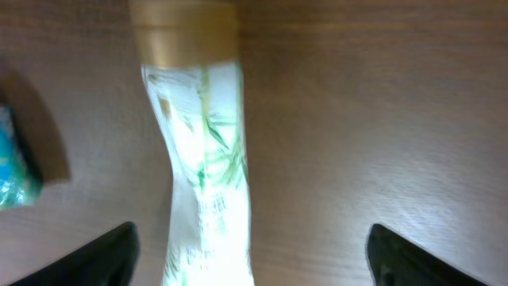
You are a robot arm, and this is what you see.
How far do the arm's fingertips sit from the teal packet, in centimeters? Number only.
20.3
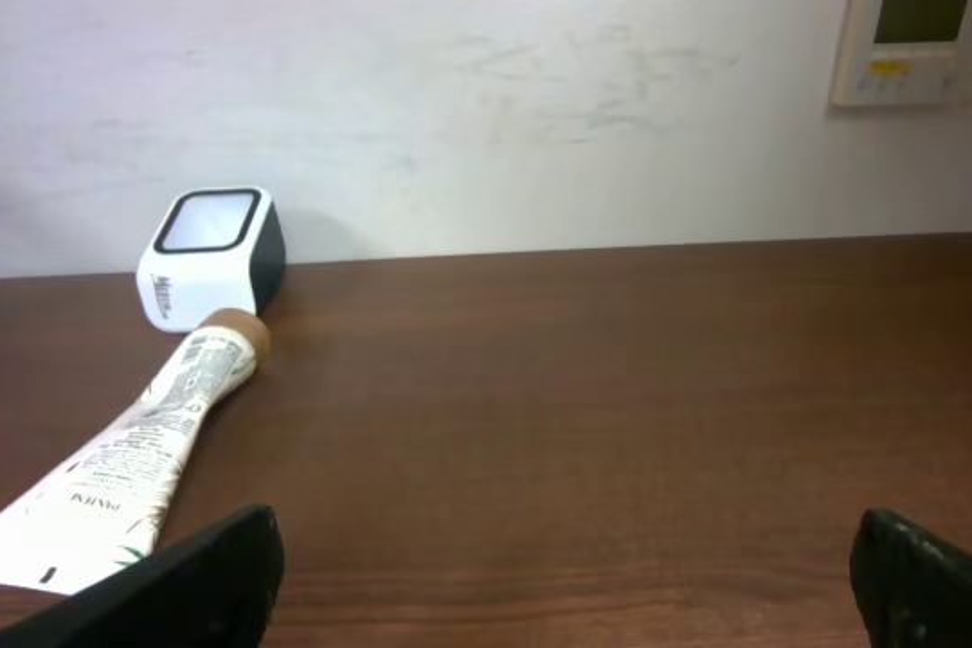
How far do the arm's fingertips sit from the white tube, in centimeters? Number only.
30.8
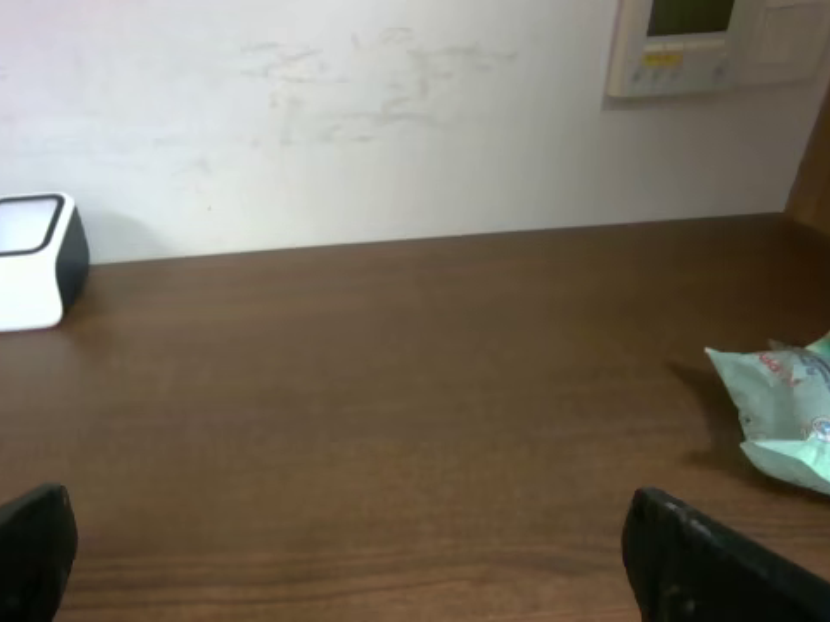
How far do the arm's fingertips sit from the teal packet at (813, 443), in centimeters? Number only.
30.2
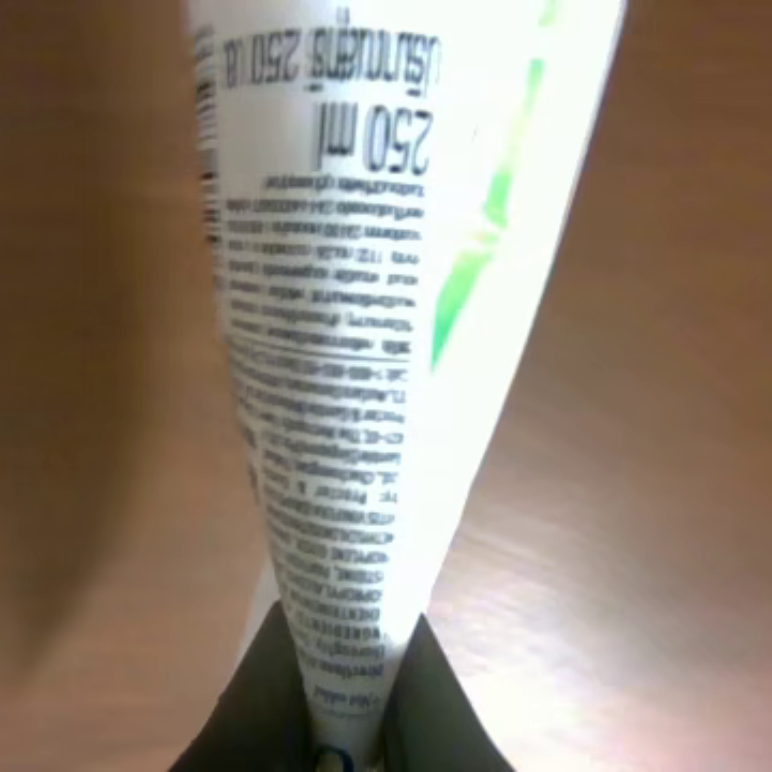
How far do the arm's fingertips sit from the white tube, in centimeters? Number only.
6.0
